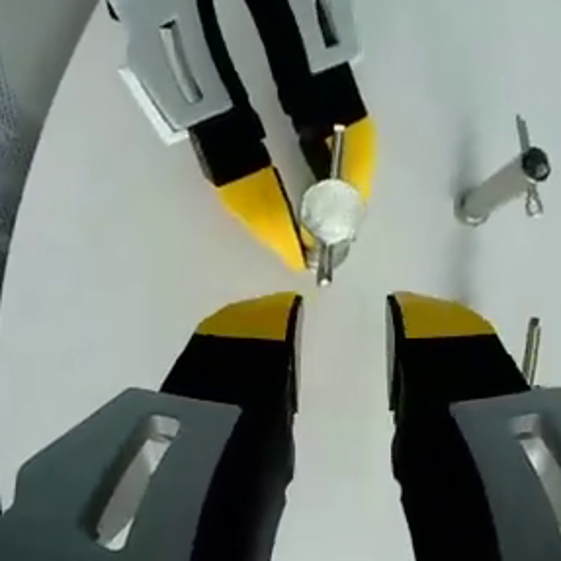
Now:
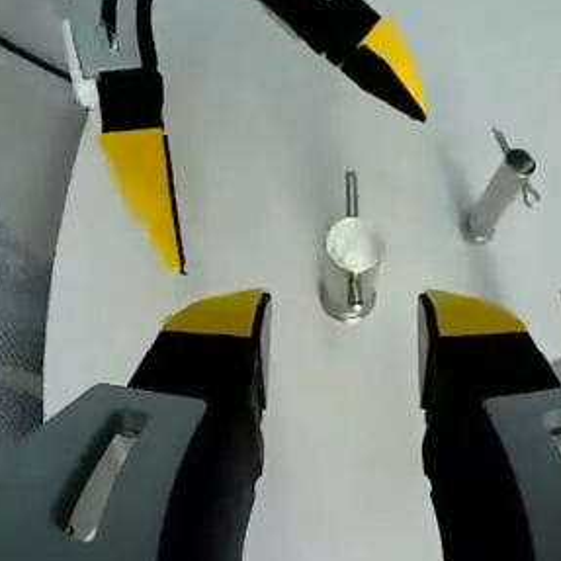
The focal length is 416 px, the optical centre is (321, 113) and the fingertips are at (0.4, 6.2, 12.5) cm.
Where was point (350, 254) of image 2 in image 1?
[328, 220]
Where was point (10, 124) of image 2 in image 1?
out of view
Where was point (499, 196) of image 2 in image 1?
[503, 188]
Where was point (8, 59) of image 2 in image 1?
out of view
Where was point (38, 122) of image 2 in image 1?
out of view
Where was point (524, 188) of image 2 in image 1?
[530, 194]
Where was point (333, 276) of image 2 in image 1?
[305, 234]
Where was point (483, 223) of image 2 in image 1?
[480, 205]
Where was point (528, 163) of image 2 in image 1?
[543, 168]
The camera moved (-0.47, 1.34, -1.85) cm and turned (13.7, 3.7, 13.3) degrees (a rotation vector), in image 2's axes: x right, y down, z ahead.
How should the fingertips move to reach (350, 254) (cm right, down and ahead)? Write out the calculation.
In image 1: (328, 220)
Lens distortion: small
With the camera's turn undone = (328, 220) rotated by (-13.7, -3.7, -13.3) degrees = (340, 332)
Disparity in y = 332 - 254 = 78 px
Pixels from centre = 332 - 113 = 219 px
Depth = (focal length * move down - pixels from centre * move ahead) / disparity = (416 * 1.34 - 219 * (-1.85)) / 78 = (557.44 - (-405.15)) / 78 = 962.59 / 78 = 12.3 cm
Right of the camera ~ 0.9 cm
Down from the camera ~ 4.4 cm
Offset = (right, down, depth) - fingertips = (0.9, 4.4, 12.3) - (0.4, 6.2, 12.5) = (0.5, -1.8, -0.2) cm
Between the fingers? no
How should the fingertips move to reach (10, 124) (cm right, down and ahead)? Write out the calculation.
In image 1: out of view, so can't triangulate
Estimated depth ~ 21.2 cm
Right of the camera ~ -20.0 cm
Down from the camera ~ 0.7 cm
Offset = (right, down, depth) - fingertips = (-20.0, 0.7, 21.2) - (0.4, 6.2, 12.5) = (-20.4, -5.5, 8.7) cm
Between the fingers? no
